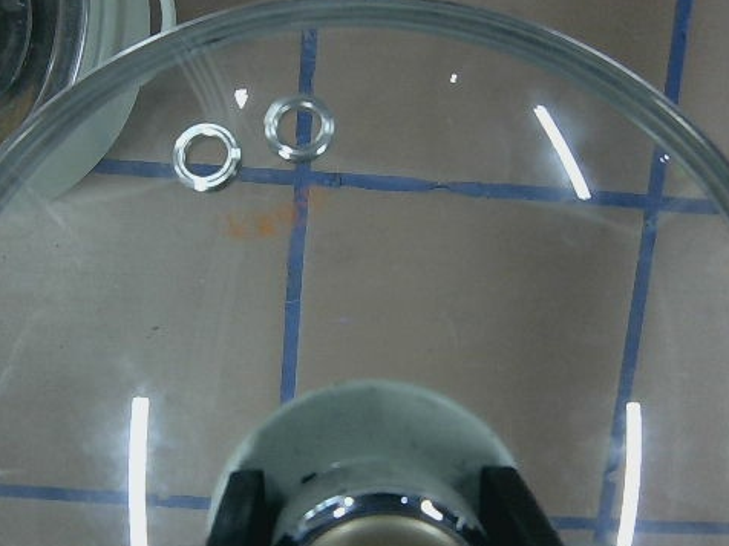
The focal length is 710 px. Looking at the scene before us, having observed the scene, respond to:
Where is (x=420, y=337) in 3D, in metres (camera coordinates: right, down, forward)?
(0.038, 0.044, 0.494)

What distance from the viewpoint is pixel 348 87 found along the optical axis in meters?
0.43

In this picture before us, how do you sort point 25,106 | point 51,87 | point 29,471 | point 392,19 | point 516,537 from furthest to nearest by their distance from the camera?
point 29,471 → point 25,106 → point 51,87 → point 392,19 → point 516,537

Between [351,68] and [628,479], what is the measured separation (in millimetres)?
348

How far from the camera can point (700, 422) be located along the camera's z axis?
0.51 meters

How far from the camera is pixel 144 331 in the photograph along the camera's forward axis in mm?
438

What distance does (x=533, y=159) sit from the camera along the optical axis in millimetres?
458

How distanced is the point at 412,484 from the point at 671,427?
0.44m

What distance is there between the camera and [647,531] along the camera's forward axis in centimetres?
53.1

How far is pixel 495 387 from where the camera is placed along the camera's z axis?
0.51 meters

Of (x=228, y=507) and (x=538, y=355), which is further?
(x=538, y=355)

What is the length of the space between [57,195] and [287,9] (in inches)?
9.86

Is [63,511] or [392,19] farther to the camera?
[63,511]

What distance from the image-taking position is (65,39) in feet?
1.04

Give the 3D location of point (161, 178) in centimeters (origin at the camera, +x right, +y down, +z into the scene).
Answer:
(-12.1, -5.6, 41.6)

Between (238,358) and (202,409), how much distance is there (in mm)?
44

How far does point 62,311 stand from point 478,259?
0.878 feet

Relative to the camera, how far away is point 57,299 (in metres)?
0.41

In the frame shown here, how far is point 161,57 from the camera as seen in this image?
0.586 ft

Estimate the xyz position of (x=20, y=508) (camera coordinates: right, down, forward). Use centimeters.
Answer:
(-21.3, 14.6, 43.2)

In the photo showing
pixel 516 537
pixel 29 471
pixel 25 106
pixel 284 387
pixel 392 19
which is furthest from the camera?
pixel 284 387

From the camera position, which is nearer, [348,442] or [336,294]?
[348,442]

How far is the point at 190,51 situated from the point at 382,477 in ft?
0.38
